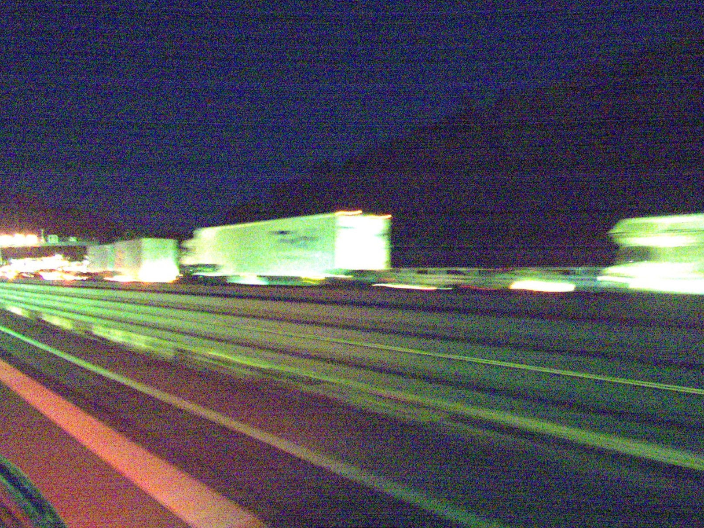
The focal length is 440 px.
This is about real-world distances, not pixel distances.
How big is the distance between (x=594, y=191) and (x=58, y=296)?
7034cm

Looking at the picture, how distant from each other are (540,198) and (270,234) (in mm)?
53260

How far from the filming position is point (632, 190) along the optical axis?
70.1 metres

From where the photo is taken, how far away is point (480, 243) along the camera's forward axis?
6342 cm

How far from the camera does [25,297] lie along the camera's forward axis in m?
11.6

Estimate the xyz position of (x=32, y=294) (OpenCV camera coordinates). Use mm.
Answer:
(-7848, 717, 11038)

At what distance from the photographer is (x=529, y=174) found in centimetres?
6371

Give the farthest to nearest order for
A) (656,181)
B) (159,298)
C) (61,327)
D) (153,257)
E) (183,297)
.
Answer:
(656,181), (153,257), (61,327), (159,298), (183,297)

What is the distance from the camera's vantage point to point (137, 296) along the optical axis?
6657mm

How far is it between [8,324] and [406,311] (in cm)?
1302

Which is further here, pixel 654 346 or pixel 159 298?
pixel 159 298

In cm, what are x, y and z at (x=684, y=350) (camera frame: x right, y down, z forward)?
(172, 43, 222)

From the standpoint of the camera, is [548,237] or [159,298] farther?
[548,237]

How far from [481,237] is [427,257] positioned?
10.2 meters

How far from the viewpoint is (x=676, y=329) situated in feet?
7.18

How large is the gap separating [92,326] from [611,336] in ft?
37.9

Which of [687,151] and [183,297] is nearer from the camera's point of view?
[183,297]

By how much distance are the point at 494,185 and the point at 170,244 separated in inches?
2173

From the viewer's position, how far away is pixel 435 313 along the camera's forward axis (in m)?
3.12

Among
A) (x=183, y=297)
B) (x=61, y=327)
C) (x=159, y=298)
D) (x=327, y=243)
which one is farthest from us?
(x=327, y=243)

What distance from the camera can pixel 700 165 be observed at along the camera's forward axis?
190ft

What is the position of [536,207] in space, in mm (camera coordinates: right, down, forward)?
(29264, -8765, 68857)

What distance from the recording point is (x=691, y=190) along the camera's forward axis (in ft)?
186
